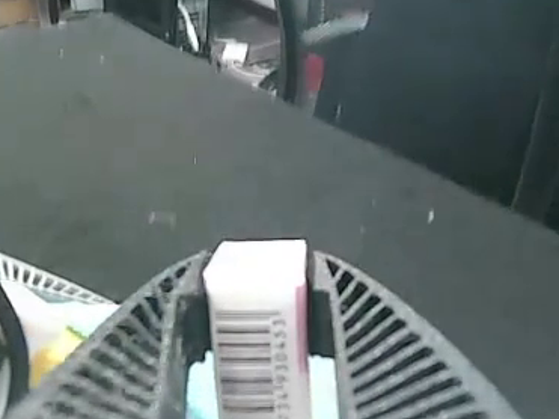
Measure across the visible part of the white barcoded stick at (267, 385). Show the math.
Real span ≈ 1.7 cm
Edges: (215, 387), (309, 385)
Span in the image = √((309 − 215)² + (387 − 385)²) = 94 px
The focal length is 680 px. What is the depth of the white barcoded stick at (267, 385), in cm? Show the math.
Depth = focal length × real span / span in the image = 680 × 1.7 / 94 = 12.3 cm
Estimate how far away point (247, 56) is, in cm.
214.6
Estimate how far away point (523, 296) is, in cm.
40.7
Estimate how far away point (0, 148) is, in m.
0.466
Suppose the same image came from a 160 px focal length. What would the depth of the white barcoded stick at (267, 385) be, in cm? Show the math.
Depth = focal length × real span / span in the image = 160 × 1.7 / 94 = 2.9 cm
